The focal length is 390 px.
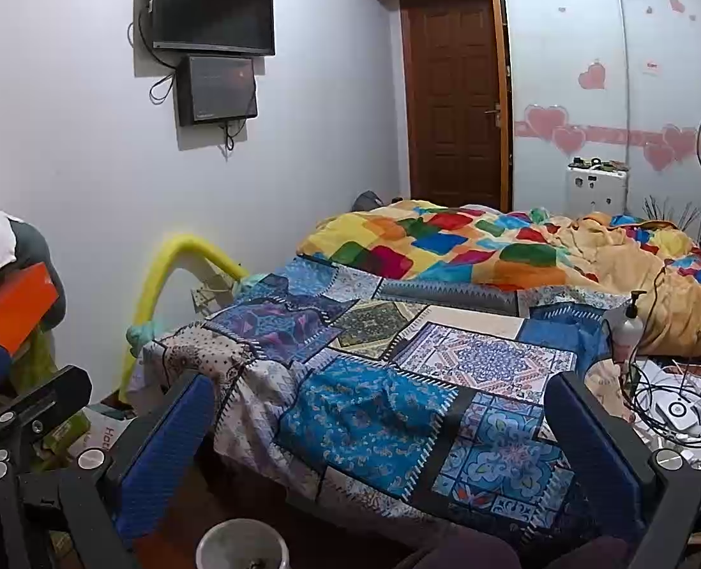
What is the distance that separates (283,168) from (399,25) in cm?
190.8

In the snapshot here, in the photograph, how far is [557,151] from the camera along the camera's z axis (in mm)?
2102

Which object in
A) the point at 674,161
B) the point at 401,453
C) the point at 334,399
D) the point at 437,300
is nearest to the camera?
the point at 401,453

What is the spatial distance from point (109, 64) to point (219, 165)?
685 mm

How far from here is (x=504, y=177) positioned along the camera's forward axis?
7.668ft

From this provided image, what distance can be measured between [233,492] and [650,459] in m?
1.104

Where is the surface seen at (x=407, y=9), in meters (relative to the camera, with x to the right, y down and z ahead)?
(0.446, -2.303, 2.689)

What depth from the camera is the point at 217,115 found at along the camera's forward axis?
1431mm

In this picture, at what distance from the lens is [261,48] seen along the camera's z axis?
5.052 feet

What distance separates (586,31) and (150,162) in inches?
96.73

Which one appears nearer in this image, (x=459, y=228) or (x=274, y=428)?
(x=274, y=428)

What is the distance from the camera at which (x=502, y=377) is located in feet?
2.017

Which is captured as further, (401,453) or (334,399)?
(334,399)

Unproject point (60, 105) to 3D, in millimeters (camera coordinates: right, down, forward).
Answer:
(-944, -552, 908)

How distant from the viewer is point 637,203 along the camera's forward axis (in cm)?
195.4

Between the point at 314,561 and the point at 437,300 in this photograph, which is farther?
the point at 437,300

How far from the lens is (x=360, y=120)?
262.0cm

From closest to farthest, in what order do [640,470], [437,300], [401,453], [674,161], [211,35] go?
1. [640,470]
2. [401,453]
3. [437,300]
4. [211,35]
5. [674,161]

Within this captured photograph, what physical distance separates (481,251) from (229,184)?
114.8 centimetres

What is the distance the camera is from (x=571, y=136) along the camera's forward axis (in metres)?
2.024

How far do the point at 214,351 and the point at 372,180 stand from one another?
2433 millimetres

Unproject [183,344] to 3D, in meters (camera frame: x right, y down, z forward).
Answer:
(-0.351, 0.128, 0.770)

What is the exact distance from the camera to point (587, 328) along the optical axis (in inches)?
29.15
